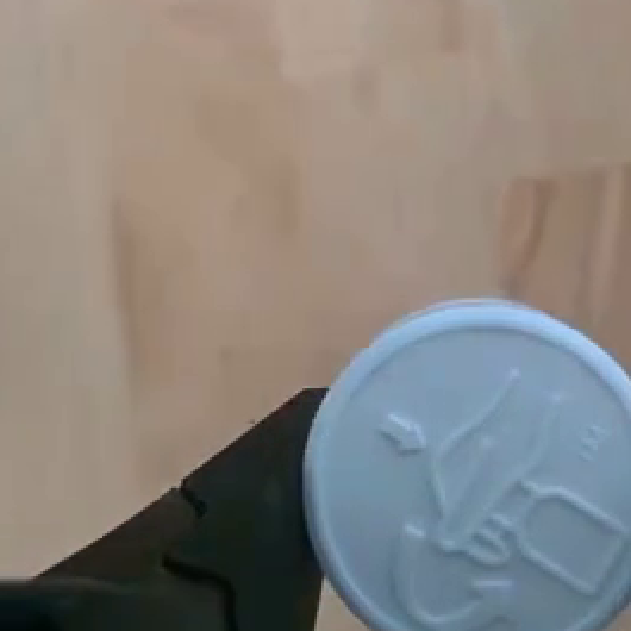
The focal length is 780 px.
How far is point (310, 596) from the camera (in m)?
0.089
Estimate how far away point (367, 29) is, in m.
0.187
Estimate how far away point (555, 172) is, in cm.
18.2
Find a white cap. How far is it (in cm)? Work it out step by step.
Position in the image: (484, 472)
Opposite edges: (355, 358), (613, 615)
Apparent span = sqrt((613 - 355)^2 + (615 - 358)^2) = 364 px
Physical span ≈ 3.7 cm
Distance from the camera = focal length * physical span / apparent span = 780 * 3.7 / 364 = 7.9 cm
